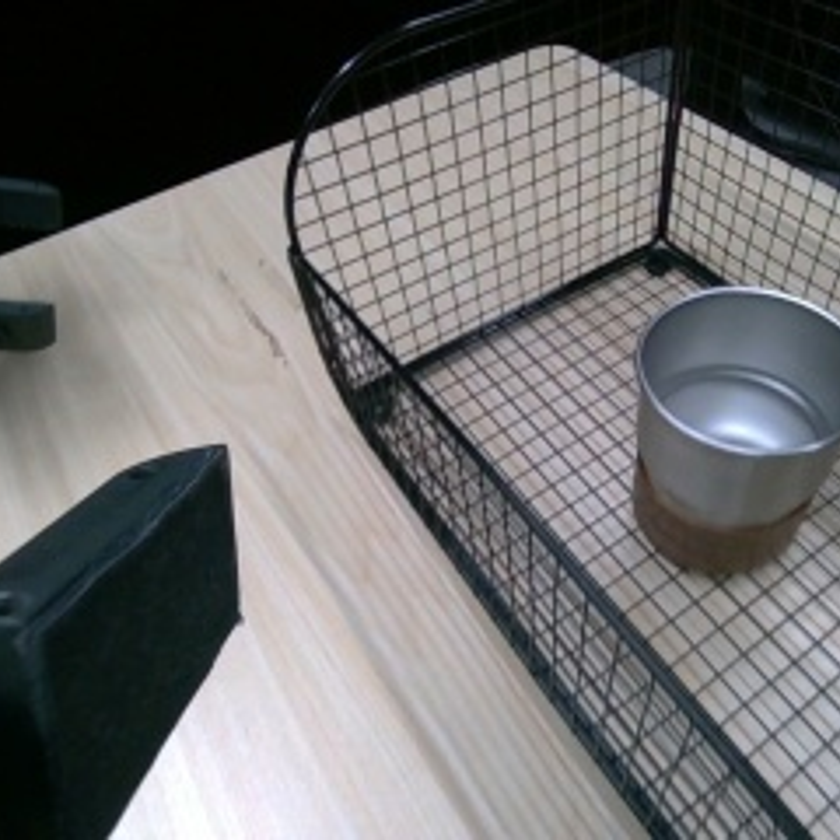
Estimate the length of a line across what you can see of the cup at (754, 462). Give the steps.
Physical size ≈ 10.5 cm
Edge pixels: (754, 288), (754, 565)
Apparent size = 565 - 288 = 277 px
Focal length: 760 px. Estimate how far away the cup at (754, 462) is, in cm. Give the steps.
Depth = focal length * physical size / apparent size = 760 * 10.5 / 277 = 28.8 cm
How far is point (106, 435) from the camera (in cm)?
37.9
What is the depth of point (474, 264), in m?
0.448
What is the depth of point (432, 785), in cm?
26.3
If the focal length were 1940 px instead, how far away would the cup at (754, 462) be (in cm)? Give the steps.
Depth = focal length * physical size / apparent size = 1940 * 10.5 / 277 = 73.5 cm
